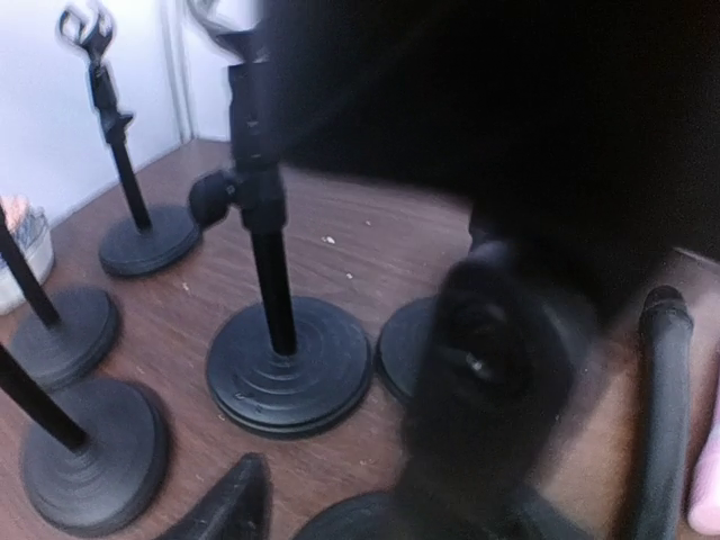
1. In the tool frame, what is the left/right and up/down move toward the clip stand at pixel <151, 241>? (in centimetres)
left by 20.9 centimeters and down by 2.2 centimeters
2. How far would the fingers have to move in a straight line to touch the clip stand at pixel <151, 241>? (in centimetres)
32.5 centimeters
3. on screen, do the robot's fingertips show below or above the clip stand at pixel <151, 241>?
below
